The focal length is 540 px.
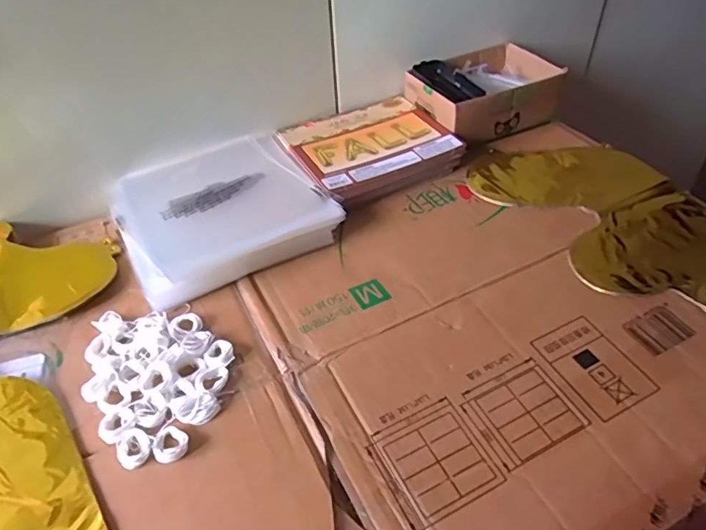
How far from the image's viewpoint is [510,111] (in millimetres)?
730

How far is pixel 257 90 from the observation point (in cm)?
77.1

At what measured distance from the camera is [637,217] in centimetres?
61.4

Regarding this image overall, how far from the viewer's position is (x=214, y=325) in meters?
0.532

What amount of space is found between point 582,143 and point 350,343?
0.497m

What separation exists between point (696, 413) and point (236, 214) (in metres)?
0.487

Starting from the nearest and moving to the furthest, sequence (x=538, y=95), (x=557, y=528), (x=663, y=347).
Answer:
(x=557, y=528) < (x=663, y=347) < (x=538, y=95)

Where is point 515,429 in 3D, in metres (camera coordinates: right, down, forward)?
(0.133, 0.134, 0.442)

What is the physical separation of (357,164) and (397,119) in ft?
0.385

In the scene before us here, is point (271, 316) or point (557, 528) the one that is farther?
point (271, 316)

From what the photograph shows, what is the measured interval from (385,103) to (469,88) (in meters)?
0.120

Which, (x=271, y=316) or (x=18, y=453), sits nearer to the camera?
(x=18, y=453)

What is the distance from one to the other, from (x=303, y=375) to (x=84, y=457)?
0.188 metres

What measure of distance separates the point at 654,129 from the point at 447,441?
54.58 inches

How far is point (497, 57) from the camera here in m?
0.826

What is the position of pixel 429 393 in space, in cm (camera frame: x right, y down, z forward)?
(6.6, 11.1, 46.5)

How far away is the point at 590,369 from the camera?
481mm

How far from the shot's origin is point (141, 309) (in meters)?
0.550

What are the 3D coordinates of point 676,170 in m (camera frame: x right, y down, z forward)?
(0.937, -0.273, 1.568)

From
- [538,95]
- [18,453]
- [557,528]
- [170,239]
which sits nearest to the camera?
[557,528]

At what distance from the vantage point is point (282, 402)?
46.3cm

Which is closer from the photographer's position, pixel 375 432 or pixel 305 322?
pixel 375 432

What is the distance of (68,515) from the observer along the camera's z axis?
39.7 centimetres
